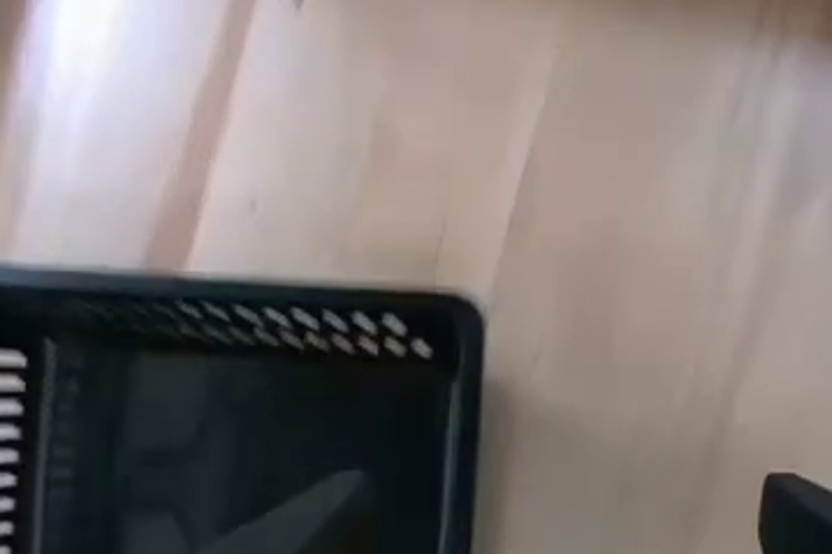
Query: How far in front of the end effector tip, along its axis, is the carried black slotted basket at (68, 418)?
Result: 10.7 centimeters ahead.
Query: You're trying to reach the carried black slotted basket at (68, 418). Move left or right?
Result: My answer: left.
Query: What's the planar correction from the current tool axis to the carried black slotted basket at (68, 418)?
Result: You'd move 14.3 centimeters to the left and 3.1 centimeters down.
